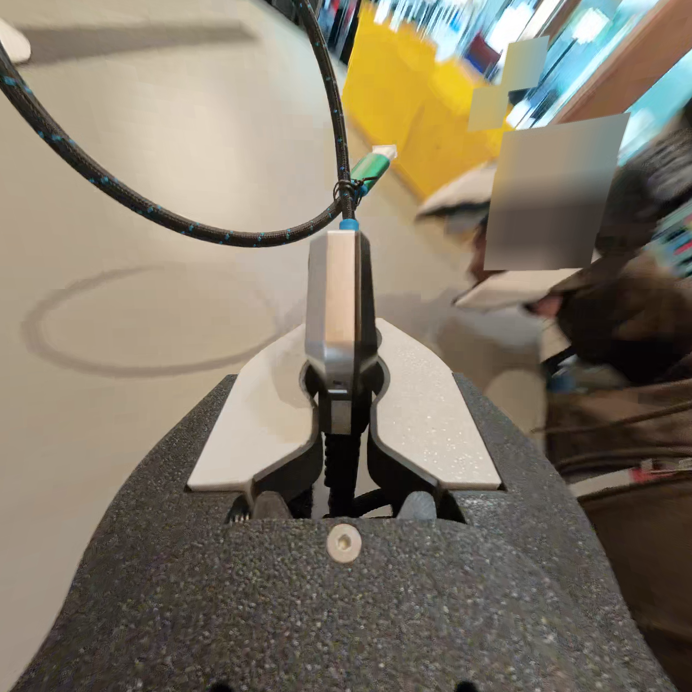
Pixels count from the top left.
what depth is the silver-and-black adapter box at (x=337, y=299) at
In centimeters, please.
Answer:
7.1 cm
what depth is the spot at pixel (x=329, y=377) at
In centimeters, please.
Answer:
7.5 cm
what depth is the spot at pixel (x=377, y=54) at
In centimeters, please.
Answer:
37.0 cm
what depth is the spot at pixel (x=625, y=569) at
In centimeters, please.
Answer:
18.6 cm
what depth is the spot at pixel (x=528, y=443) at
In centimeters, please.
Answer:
7.2 cm
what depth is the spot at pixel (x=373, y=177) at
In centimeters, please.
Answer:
14.4 cm
